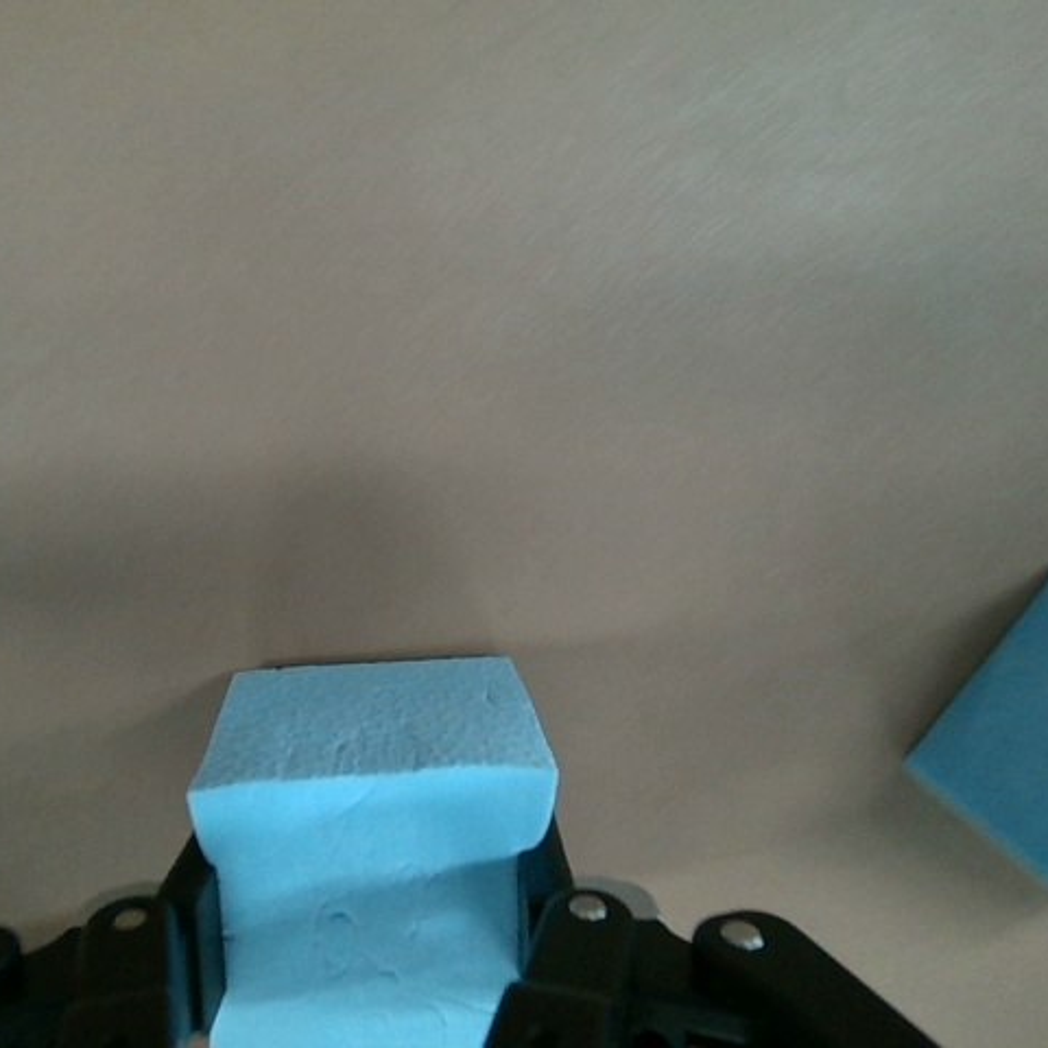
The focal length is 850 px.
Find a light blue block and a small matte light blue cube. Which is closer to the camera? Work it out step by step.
Light blue block: pixel (370, 802), depth ≈ 12.5 cm
Small matte light blue cube: pixel (1025, 752), depth ≈ 17.0 cm
Compare the depths: 12.5 < 17.0
Answer: light blue block
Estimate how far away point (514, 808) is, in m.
0.128
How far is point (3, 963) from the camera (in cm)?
10.4
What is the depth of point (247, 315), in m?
0.177
